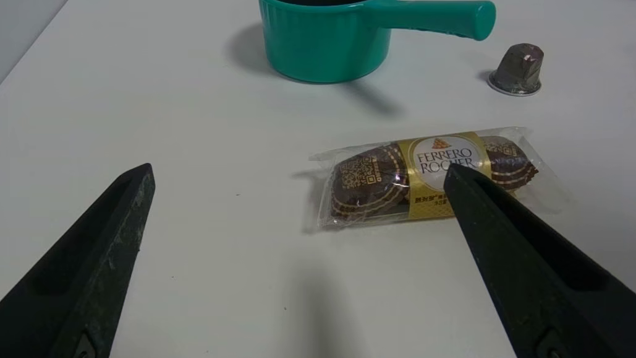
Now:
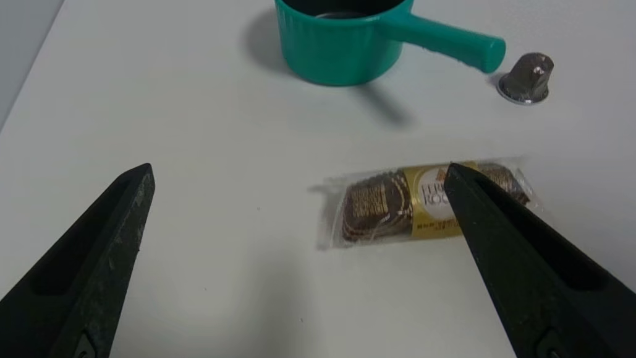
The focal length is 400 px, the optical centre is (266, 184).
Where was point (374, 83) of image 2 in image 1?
[362, 80]
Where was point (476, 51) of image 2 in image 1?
[465, 15]
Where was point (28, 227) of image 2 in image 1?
out of view
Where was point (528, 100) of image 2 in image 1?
[521, 91]
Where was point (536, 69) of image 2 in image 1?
[527, 57]
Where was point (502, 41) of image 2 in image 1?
[491, 4]
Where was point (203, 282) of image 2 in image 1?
[172, 269]
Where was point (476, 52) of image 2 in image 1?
[464, 17]
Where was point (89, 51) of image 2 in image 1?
[71, 60]
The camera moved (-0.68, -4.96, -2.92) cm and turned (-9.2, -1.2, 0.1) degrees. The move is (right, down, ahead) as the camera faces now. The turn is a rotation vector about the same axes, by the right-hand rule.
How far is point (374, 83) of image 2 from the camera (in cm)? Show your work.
Match in image 1: (362, 80)
Lens distortion: small
Corrected for the turn = (362, 80) rotated by (9.2, 1.2, -0.1) degrees = (377, 7)
Parallax in y = 7 - 83 = -76 px
Pixels from centre = 7 - 184 = -177 px
Depth = (focal length * move down - pixels from centre * move ahead) / parallax = (400 * (-4.96) - (-177) * (-2.92)) / (-76) = (-1984 - 516.84) / (-76) = -2500.84 / (-76) = 32.9 cm
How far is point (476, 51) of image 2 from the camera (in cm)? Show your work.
Match in image 1: (465, 15)
Lens distortion: small
Corrected for the turn = (465, 15) rotated by (9.2, 1.2, -0.1) degrees = (493, -70)
Parallax in y = -70 - 51 = -121 px
Pixels from centre = -70 - 184 = -254 px
Depth = (focal length * move down - pixels from centre * move ahead) / parallax = (400 * (-4.96) - (-254) * (-2.92)) / (-121) = (-1984 - 741.68) / (-121) = -2725.68 / (-121) = 22.5 cm
